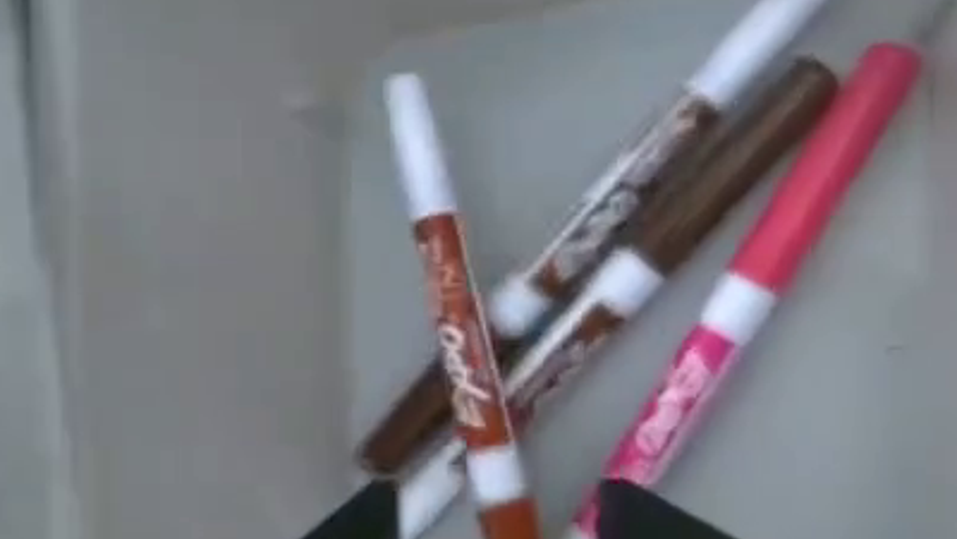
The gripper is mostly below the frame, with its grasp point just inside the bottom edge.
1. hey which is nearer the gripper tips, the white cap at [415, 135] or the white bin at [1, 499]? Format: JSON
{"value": "white cap"}
